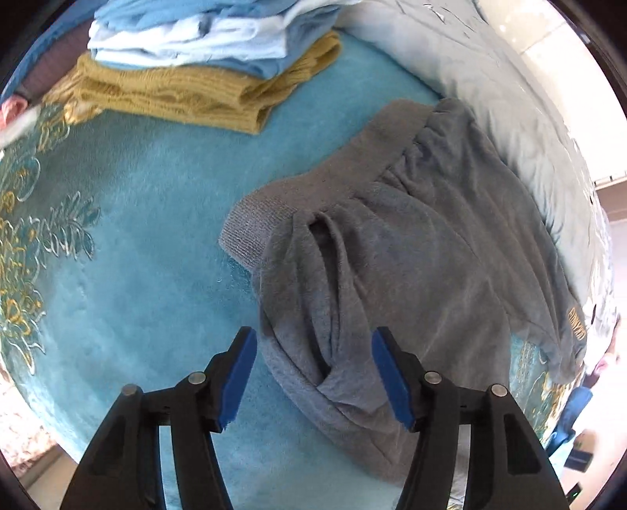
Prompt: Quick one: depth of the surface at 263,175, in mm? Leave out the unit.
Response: 161

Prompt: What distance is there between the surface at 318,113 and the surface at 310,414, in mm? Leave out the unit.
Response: 233

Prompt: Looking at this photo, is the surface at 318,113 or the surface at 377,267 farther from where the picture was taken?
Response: surface at 318,113

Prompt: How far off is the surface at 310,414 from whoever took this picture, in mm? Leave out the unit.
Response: 137

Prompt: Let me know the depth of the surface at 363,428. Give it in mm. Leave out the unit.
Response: 139

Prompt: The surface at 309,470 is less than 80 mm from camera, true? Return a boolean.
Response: false

